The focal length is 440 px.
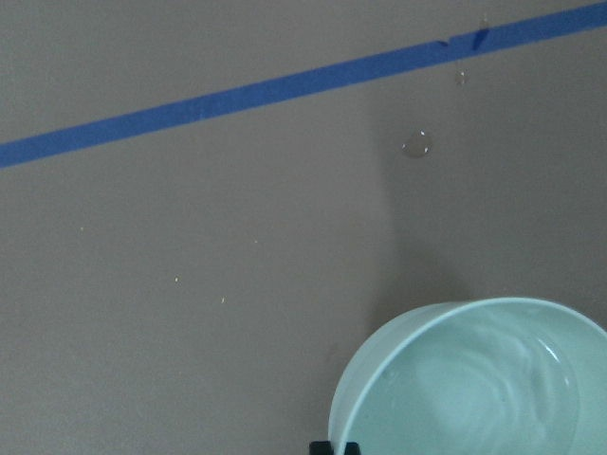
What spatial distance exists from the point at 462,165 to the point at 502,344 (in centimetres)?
8.1

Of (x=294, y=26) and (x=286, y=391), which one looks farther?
(x=286, y=391)

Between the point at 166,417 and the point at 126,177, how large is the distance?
0.12 meters

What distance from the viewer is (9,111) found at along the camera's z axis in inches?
7.52

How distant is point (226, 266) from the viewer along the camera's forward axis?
20.1 cm

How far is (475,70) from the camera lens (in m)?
0.19

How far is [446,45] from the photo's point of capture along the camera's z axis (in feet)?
0.62

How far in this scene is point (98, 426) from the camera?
0.21 meters

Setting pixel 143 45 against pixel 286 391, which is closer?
pixel 143 45

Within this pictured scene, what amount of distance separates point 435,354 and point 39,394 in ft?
0.61

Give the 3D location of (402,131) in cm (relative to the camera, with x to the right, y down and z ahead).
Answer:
(4.4, -4.3, 19.3)

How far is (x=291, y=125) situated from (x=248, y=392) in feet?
0.41

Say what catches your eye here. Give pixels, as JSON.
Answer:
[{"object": "water", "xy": [493, 390]}]

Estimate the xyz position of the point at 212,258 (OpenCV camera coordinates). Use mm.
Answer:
(-41, 13, 201)

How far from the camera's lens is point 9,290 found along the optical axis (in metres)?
0.20

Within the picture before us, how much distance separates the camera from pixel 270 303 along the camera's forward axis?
20.4cm

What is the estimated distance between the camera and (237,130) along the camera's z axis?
0.633 feet
